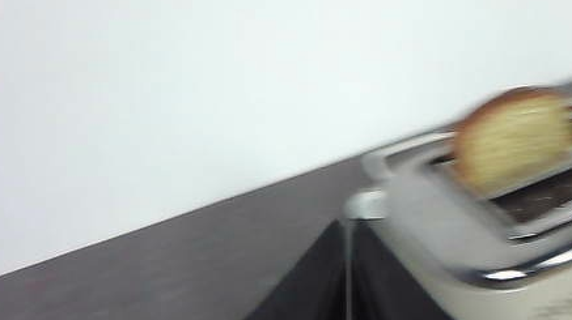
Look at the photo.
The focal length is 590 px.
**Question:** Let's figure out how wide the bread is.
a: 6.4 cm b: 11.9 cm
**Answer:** a

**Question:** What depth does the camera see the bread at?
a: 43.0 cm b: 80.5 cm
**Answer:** a

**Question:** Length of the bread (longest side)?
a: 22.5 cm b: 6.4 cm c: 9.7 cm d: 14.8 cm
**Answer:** c

